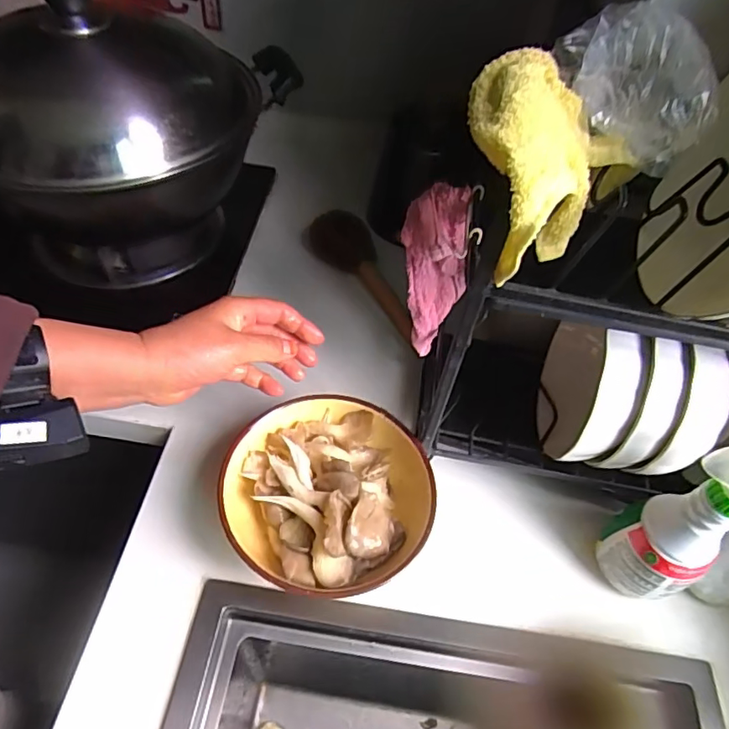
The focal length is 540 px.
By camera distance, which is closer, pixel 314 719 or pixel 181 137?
pixel 181 137

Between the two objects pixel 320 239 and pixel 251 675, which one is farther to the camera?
pixel 320 239

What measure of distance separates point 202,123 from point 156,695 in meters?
0.528

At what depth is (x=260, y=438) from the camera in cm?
50.1

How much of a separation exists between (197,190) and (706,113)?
46.3 centimetres

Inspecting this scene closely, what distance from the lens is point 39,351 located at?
1.112ft

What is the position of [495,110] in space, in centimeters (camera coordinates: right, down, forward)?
(7.3, -14.2, 30.8)

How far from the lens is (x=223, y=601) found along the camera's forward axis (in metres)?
0.462

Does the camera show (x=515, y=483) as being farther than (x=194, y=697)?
Yes

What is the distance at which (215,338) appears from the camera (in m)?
0.395

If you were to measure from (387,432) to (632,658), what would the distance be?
29.2 centimetres

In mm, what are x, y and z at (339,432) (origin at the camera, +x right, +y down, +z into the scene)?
(-24, 65, 514)

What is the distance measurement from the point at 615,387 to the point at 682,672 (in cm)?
26.5

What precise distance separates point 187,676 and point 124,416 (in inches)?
10.42

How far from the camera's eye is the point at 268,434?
50.9 centimetres

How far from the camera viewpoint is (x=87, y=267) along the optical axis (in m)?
0.697

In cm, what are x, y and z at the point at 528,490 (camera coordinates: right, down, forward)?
(17.0, 13.1, 56.3)

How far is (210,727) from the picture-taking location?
1.419 feet

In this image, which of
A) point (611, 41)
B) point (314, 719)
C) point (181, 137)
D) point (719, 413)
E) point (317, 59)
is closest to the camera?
point (611, 41)

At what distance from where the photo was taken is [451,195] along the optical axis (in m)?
0.400

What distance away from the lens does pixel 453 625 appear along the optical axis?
0.476 meters

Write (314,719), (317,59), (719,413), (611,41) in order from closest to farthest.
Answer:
1. (611,41)
2. (719,413)
3. (314,719)
4. (317,59)

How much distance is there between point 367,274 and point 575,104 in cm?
40.2
